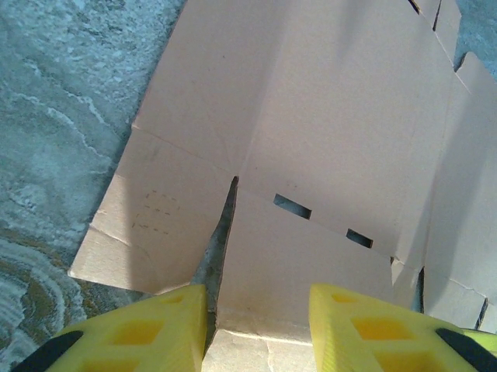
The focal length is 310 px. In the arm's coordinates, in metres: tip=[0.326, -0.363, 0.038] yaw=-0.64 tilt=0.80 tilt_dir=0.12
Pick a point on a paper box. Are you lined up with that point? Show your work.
Paper box: at (321, 101)
Spot straight below the gripper: (234, 291)
Offset right in the picture ≈ 0.047 m
Offset up in the picture ≈ 0.076 m
Picture right, in the arm's axes = (cos(yaw), sin(yaw)) = (cos(-0.64), sin(-0.64)) = (0.802, -0.597)
Picture up, in the arm's axes = (-sin(yaw), cos(yaw)) = (0.597, 0.802)
Move = offset right × picture right + offset up × picture up = 0.047 × (0.802, -0.597) + 0.076 × (0.597, 0.802) = (0.083, 0.033) m
New position = tip + move = (0.326, -0.363) + (0.083, 0.033) = (0.409, -0.330) m
Distance to move = √(0.083² + 0.033²) = 0.089 m
Lined up (within 0.02 m)? 0.089 ≥ 0.02, so no
